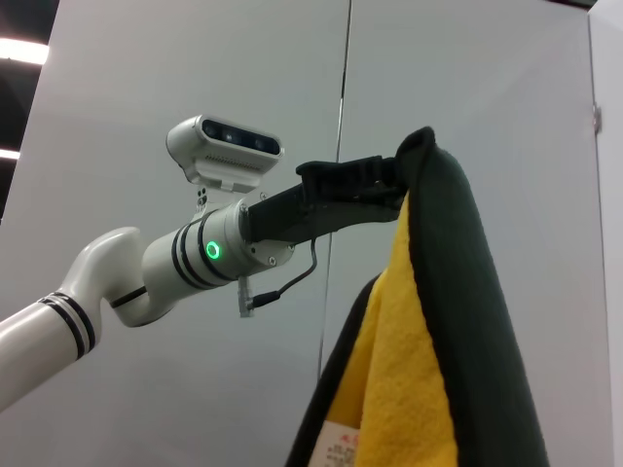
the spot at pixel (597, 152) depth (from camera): 94.9 centimetres
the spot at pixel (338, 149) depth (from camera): 85.3 centimetres
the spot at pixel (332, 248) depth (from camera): 82.2 centimetres
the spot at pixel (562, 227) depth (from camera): 89.9 centimetres
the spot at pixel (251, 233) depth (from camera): 43.3 centimetres
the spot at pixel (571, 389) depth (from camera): 82.6 centimetres
